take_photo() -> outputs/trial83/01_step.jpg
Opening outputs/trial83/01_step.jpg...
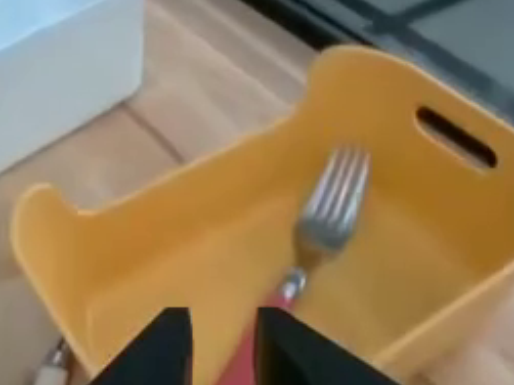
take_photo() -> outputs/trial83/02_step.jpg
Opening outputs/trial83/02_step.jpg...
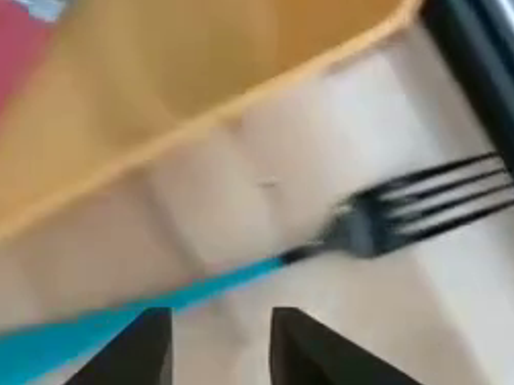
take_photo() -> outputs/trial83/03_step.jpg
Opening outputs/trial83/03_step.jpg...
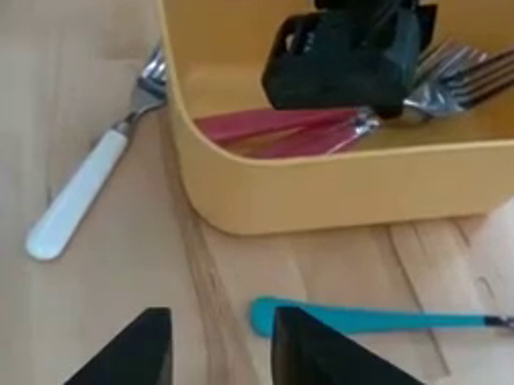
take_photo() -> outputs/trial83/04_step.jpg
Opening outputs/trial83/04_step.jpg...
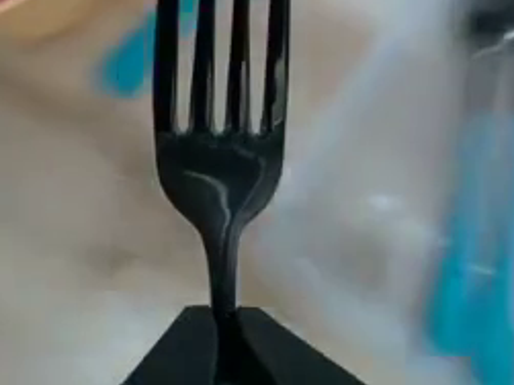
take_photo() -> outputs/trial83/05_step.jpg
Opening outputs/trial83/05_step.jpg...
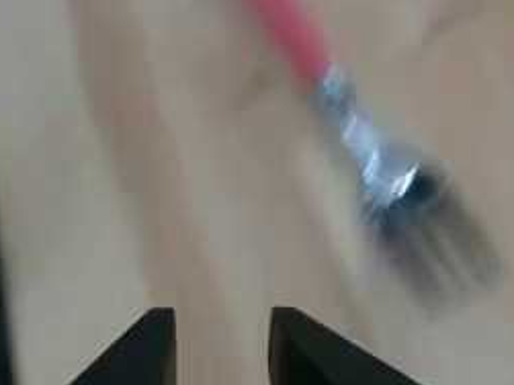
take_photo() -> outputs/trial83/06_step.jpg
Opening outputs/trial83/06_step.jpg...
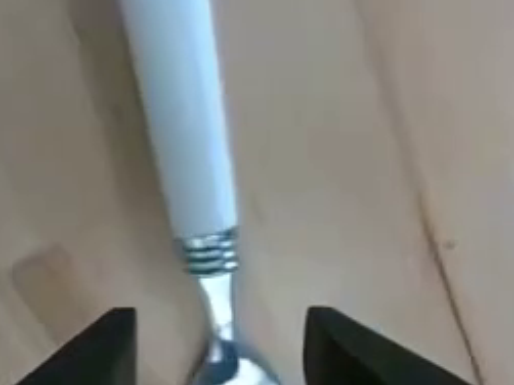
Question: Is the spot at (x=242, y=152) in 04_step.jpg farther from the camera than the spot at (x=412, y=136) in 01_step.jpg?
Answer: No

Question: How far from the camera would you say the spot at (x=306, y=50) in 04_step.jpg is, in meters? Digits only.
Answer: 0.286

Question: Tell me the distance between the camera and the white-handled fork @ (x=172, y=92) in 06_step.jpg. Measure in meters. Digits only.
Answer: 0.122

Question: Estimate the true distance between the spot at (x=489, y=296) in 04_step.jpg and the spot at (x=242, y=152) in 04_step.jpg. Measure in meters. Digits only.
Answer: 0.195

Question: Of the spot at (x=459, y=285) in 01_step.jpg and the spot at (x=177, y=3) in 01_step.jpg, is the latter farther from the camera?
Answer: Yes

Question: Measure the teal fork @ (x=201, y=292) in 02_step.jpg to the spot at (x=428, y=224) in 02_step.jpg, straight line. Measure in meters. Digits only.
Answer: 0.091

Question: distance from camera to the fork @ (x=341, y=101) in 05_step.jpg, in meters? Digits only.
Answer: 0.244

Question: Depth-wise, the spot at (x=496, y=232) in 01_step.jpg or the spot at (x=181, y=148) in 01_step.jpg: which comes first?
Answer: spot at (x=496, y=232) in 01_step.jpg

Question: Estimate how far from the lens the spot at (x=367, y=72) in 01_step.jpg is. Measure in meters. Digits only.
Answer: 0.335

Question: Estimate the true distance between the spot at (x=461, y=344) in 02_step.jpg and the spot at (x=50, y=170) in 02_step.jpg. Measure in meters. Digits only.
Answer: 0.165

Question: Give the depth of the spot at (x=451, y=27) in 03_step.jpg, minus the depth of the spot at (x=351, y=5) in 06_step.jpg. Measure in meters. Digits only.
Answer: 0.273

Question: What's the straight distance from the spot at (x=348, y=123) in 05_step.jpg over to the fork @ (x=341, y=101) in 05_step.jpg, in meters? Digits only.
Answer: 0.010

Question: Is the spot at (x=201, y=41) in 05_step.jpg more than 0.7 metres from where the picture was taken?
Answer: No

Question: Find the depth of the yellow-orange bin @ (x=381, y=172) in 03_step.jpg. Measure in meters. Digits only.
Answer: 0.302

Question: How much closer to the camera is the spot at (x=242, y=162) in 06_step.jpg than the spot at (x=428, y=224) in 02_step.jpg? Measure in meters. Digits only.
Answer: 0.122

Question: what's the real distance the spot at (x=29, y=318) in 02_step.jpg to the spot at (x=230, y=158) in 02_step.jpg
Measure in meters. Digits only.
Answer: 0.089

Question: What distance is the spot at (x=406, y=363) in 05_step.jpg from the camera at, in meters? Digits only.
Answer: 0.203

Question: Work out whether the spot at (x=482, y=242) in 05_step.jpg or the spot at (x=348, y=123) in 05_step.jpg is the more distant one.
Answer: spot at (x=348, y=123) in 05_step.jpg

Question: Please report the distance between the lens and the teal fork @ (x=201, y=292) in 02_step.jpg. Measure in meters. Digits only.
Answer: 0.228

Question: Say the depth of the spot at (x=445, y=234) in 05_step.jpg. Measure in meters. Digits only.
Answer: 0.213

